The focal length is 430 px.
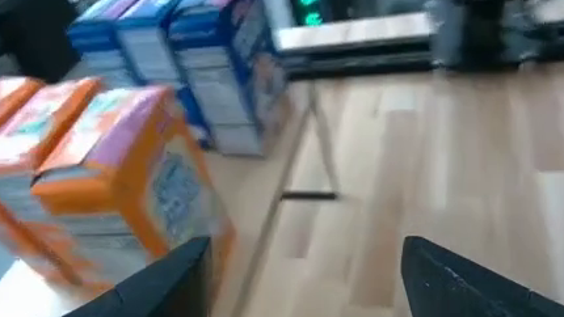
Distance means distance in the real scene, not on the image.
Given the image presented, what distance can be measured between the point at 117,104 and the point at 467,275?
0.174 meters

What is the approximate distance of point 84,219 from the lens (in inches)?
7.16

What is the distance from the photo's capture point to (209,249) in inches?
4.06

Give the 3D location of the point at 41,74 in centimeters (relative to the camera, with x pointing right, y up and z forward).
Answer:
(-177.3, 62.1, 311.5)

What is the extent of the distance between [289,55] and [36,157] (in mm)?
592

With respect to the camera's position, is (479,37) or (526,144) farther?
(479,37)

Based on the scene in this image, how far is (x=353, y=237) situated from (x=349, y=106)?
23.4 centimetres

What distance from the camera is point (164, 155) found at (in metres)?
0.203

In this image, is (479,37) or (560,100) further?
(479,37)

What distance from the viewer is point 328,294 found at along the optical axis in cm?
40.1

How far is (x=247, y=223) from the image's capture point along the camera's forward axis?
292 millimetres

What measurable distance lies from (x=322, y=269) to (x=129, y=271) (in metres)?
0.251

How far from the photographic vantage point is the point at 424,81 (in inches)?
24.17

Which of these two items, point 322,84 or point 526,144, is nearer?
point 526,144

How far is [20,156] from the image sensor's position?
7.55 inches

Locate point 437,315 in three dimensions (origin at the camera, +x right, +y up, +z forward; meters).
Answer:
(0.032, -0.032, 0.086)

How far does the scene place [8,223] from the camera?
0.785ft
